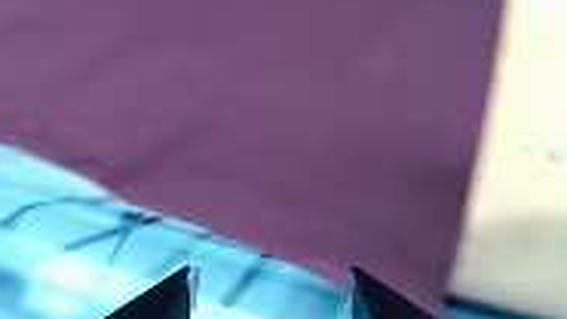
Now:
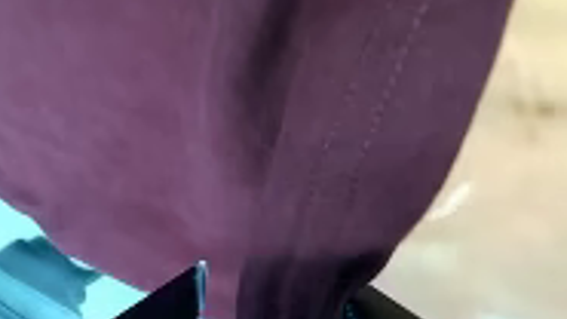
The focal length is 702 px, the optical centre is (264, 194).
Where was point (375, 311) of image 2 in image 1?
on the gripper
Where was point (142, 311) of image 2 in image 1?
on the gripper
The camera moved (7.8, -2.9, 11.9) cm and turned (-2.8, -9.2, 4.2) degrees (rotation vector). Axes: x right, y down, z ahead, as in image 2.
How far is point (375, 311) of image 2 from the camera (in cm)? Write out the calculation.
Match in image 1: it moves with the camera, so can't triangulate
Depth by eye ≈ 16.9 cm
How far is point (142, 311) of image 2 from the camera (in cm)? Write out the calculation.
Match in image 1: it moves with the camera, so can't triangulate
Depth by eye ≈ 16.4 cm
